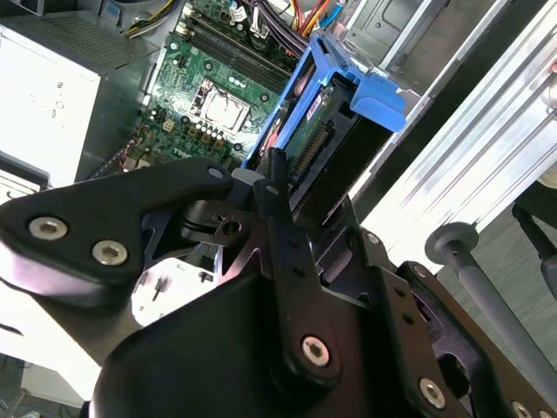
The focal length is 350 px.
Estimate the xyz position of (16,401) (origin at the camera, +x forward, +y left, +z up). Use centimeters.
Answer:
(217.8, 166.3, -124.2)

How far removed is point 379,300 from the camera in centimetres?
9.2

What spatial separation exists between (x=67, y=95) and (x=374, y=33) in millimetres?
322

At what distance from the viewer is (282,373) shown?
0.06m

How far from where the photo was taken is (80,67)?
27.2cm

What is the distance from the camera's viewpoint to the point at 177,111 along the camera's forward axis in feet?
1.42

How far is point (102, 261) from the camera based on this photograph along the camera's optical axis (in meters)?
0.07

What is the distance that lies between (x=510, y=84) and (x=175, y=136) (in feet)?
1.39

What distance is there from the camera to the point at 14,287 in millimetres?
64

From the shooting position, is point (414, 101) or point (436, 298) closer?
point (436, 298)

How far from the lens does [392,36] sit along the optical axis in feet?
1.28

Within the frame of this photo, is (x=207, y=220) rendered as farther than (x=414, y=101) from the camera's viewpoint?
No

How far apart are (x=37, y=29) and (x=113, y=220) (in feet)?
0.99

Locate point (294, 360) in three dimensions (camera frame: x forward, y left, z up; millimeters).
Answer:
(62, -3, -27)

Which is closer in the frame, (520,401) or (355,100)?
(520,401)

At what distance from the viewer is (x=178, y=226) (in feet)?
0.34

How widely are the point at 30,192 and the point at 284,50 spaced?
11.43 inches
